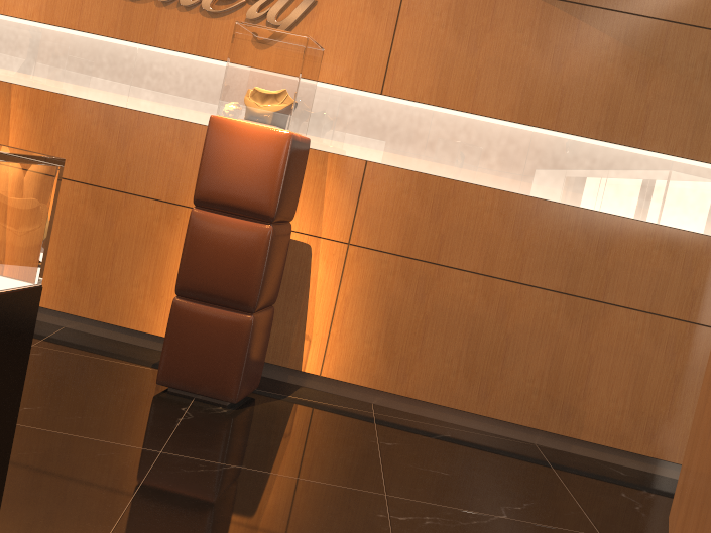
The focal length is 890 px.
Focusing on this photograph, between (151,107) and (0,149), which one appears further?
(151,107)

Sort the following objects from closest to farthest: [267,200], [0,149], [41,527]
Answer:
[0,149] < [41,527] < [267,200]

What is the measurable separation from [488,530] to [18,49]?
4107 mm

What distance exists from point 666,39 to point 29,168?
12.7 feet

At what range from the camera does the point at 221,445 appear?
418 centimetres

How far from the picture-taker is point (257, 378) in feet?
16.6

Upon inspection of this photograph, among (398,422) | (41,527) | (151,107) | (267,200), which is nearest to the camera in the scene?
(41,527)

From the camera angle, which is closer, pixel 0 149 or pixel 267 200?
pixel 0 149

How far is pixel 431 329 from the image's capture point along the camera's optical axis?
212 inches

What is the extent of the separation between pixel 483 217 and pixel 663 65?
1345mm

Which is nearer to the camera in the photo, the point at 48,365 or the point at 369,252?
the point at 48,365

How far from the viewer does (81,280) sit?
18.8 feet

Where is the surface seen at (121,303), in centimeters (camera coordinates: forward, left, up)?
(568, 147, -23)

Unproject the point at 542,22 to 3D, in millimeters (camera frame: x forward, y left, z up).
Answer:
(5146, -1087, 1423)

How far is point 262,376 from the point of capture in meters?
5.62

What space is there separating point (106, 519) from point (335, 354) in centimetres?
245

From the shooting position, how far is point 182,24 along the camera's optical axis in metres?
5.50

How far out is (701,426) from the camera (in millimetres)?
3556

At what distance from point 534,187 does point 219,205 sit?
72.6 inches

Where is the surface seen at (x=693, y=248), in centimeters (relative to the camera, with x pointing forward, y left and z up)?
(510, -196, 10)

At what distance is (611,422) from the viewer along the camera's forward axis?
524 centimetres

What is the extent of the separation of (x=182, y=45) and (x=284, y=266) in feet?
5.11

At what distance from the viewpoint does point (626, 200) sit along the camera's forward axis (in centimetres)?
514
